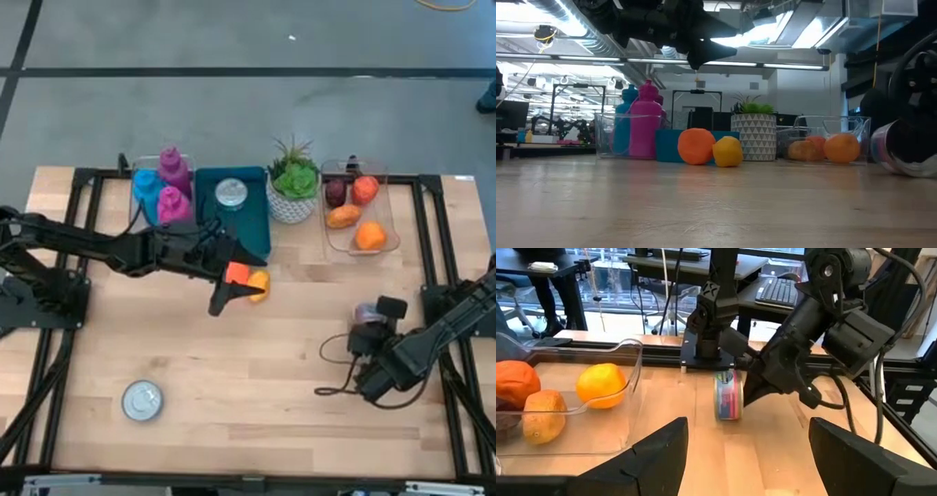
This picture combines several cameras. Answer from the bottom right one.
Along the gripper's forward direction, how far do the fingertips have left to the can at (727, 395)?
Roughly 276mm
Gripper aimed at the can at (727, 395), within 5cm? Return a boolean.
False
